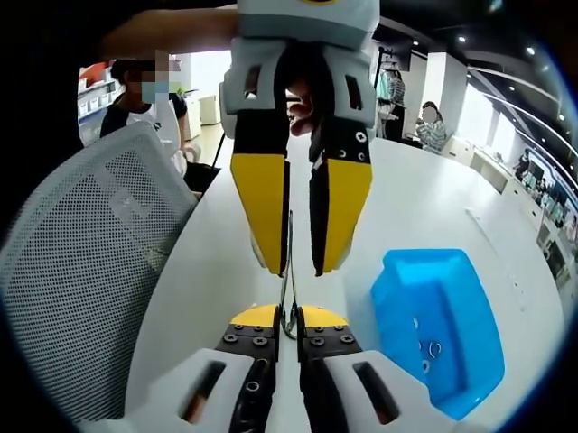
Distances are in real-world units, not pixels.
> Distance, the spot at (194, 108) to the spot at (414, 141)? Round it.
134 inches
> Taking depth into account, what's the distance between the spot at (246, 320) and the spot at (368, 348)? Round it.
5 inches
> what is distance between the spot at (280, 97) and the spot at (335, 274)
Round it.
7 inches
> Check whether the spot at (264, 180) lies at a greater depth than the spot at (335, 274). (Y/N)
N
